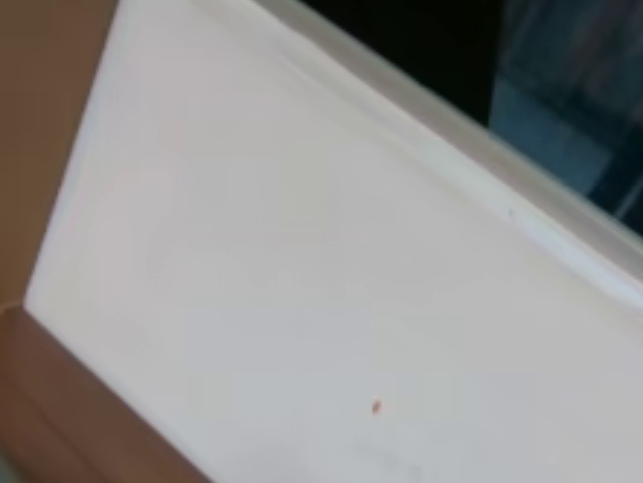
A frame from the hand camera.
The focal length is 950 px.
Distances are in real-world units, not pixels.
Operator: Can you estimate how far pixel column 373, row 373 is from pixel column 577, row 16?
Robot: 293mm
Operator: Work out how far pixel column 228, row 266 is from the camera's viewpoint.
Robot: 773mm
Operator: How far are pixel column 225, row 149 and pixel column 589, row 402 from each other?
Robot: 336mm
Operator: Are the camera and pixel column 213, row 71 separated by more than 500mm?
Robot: yes
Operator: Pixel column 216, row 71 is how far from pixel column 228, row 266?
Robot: 152mm
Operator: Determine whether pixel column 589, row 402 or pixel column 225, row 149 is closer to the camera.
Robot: pixel column 589, row 402
